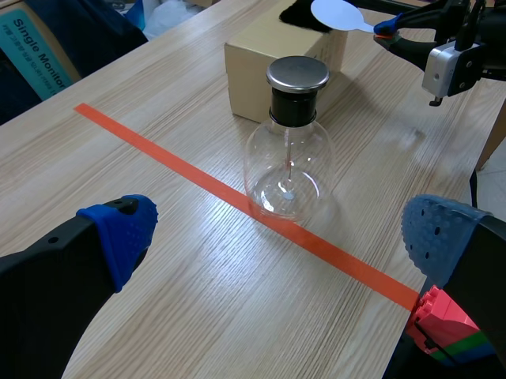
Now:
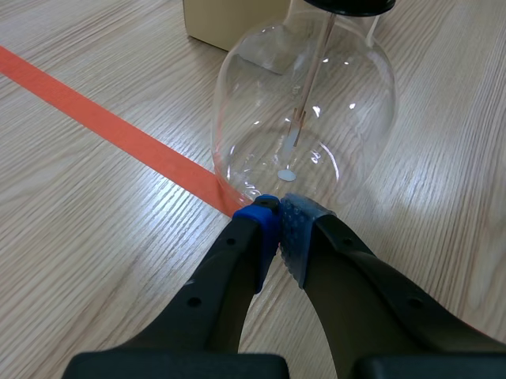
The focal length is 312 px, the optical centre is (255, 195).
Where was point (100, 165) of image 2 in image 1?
[185, 193]
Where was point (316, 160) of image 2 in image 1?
[304, 184]
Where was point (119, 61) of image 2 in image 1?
[193, 133]
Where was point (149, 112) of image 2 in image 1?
[211, 162]
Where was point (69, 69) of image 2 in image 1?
[166, 139]
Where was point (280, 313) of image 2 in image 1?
[279, 267]
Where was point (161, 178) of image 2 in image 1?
[218, 199]
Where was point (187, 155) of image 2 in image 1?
[232, 186]
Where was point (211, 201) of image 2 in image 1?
[245, 211]
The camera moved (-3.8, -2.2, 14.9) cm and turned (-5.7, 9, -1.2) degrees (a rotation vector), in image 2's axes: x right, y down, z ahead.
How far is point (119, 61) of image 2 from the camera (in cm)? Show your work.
Match in image 1: (193, 133)
Lens distortion: small
Corrected for the turn = (193, 133) rotated by (5.7, -9, 1.2) degrees = (139, 94)
Parallax in y = 94 - 61 = 33 px
Pixels from centre = 94 - 195 = -101 px
Depth = (focal length * move down - pixels from centre * move ahead) / parallax = (312 * (-2.2) - (-101) * 14.9) / 33 = (-686.4 - (-1504.9)) / 33 = 818.5 / 33 = 24.8 cm
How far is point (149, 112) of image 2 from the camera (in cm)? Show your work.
Match in image 1: (211, 162)
Lens distortion: small
Corrected for the turn = (211, 162) rotated by (5.7, -9, 1.2) degrees = (159, 127)
Parallax in y = 127 - 112 = 15 px
Pixels from centre = 127 - 195 = -68 px
Depth = (focal length * move down - pixels from centre * move ahead) / parallax = (312 * (-2.2) - (-68) * 14.9) / 15 = (-686.4 - (-1013.2)) / 15 = 326.8 / 15 = 21.8 cm
